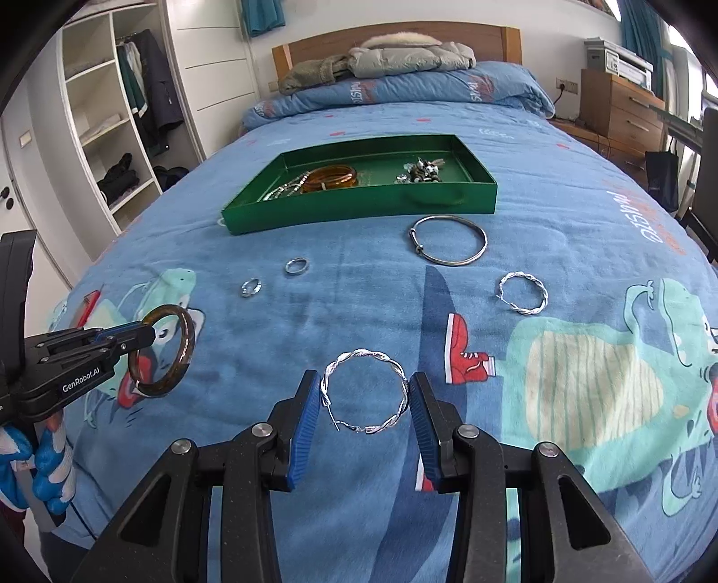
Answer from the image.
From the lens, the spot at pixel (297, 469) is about 3 inches away.
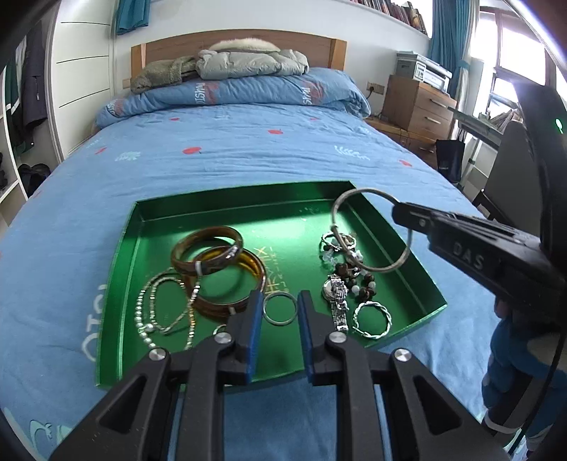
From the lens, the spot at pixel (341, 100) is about 40 inches away.
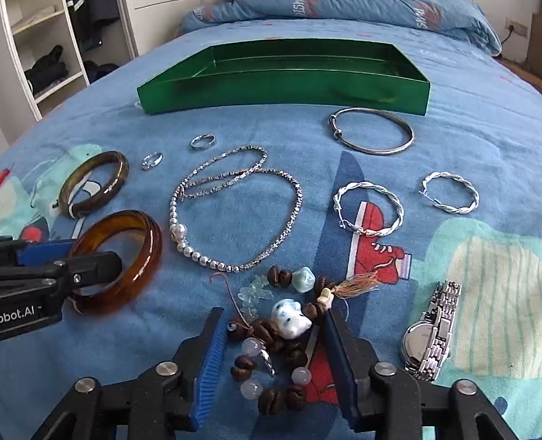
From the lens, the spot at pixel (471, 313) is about 4 inches away.
